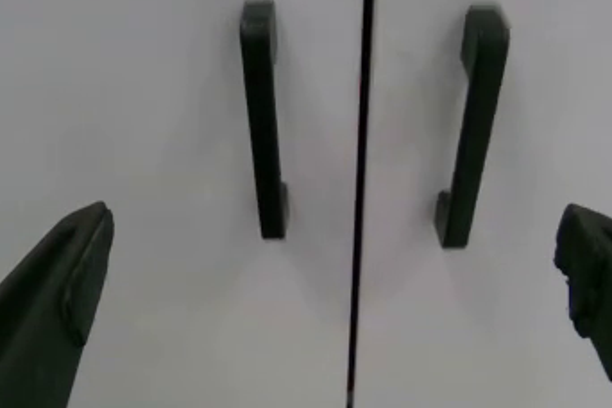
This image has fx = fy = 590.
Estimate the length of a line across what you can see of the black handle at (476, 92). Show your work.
Physical size ~ 9.7 cm
Endpoints: (453, 247), (490, 6)
Size in the image = sqrt((490 - 453)**2 + (247 - 6)**2) = 244 px
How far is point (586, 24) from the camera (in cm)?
21.0
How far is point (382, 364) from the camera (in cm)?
33.8
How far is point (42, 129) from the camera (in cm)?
25.8
